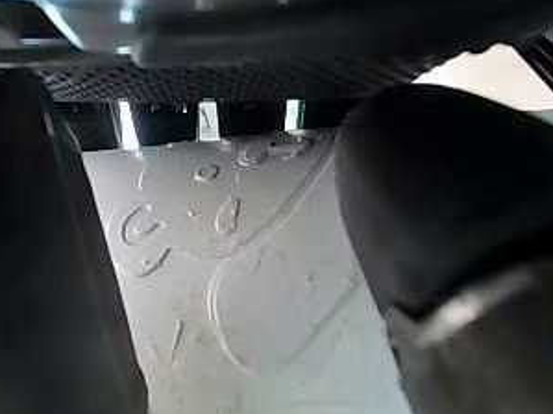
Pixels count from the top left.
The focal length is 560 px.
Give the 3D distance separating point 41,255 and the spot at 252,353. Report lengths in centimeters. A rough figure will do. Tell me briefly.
roughly 5 cm
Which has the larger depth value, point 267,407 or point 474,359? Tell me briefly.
point 267,407
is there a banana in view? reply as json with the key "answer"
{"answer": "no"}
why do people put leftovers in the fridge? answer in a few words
to keep them from spoiling
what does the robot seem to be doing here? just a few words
unclear, maybe moving in close to something
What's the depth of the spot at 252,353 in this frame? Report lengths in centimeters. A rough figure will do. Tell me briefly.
Maybe 9 cm.
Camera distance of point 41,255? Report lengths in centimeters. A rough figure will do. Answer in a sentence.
It's 5 cm away.
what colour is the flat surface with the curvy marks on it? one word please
grey
